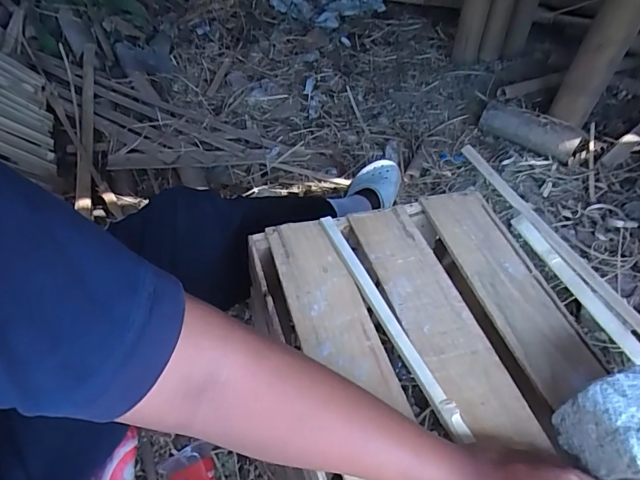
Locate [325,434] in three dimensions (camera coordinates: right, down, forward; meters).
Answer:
(0.004, 0.143, 0.321)

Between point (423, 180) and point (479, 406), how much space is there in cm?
77.1

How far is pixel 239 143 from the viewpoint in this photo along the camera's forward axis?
1106mm

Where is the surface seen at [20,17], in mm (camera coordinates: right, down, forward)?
(-847, -628, 1234)

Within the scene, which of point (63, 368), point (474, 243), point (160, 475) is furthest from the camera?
point (160, 475)

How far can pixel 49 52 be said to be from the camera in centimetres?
117.9

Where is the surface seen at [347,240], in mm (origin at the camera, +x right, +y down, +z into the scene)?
(38, 0, 607)

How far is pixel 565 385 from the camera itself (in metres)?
0.484

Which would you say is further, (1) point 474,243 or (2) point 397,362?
(1) point 474,243

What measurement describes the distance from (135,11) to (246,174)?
73.3 centimetres

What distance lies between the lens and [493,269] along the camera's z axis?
584 mm

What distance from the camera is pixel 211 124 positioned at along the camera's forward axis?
43.48 inches

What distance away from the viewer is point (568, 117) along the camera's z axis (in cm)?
116.9

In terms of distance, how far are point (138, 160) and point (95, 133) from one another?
154 mm

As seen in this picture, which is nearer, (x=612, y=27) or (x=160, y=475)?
(x=160, y=475)

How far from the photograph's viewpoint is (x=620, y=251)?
0.981 metres

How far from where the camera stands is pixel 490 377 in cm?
48.7

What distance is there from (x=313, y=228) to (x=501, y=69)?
3.779 ft

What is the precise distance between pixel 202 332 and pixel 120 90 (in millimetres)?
1075

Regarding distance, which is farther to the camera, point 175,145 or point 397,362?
point 175,145

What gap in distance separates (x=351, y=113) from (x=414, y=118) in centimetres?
18.8

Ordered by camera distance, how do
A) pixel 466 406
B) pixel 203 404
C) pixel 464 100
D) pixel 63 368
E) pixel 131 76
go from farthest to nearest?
pixel 464 100 → pixel 131 76 → pixel 466 406 → pixel 203 404 → pixel 63 368

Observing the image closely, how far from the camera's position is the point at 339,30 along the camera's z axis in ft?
5.024
